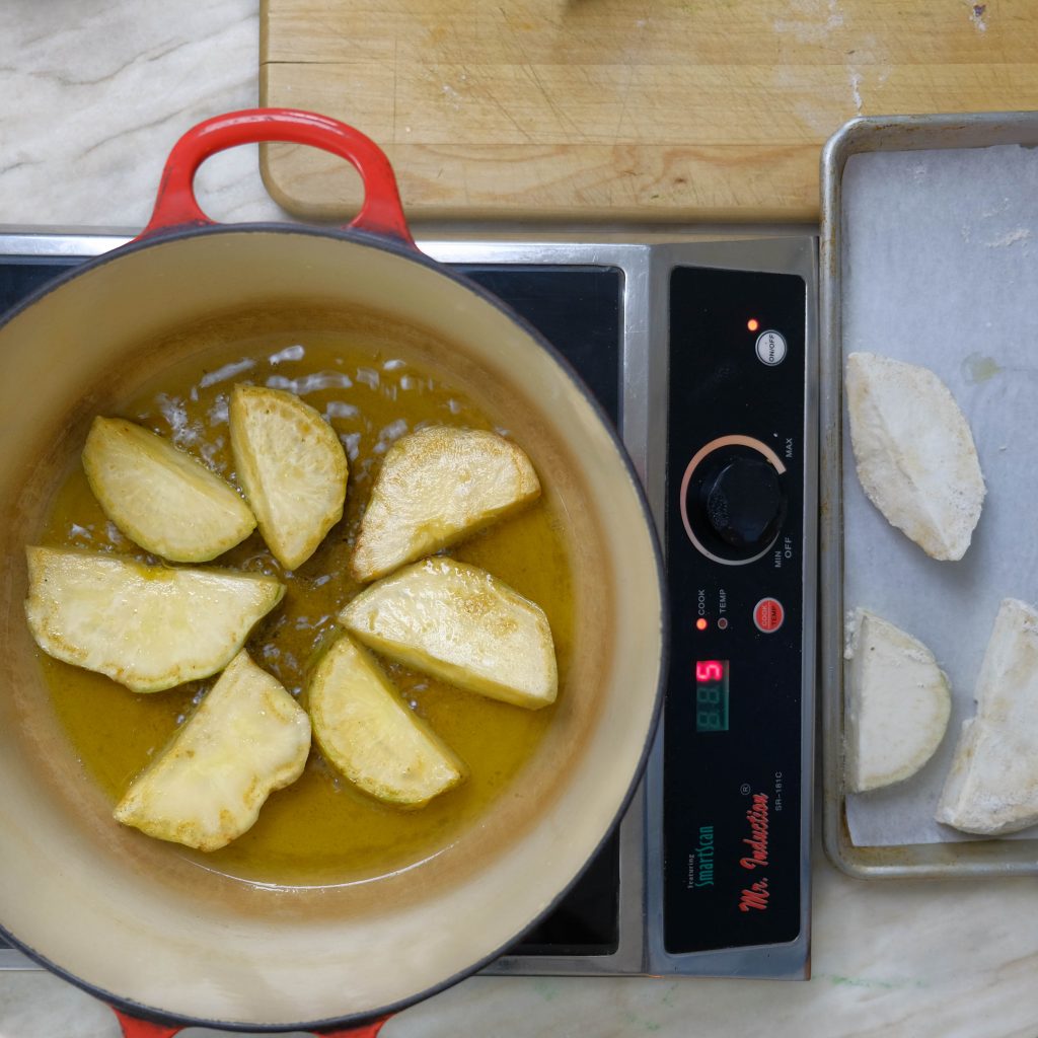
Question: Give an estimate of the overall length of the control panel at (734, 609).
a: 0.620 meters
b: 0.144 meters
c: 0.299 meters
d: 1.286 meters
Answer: c

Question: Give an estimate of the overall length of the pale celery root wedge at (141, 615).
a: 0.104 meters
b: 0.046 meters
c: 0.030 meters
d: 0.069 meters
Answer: a

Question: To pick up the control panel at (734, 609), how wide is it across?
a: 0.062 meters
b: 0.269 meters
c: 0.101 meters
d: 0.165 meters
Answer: a

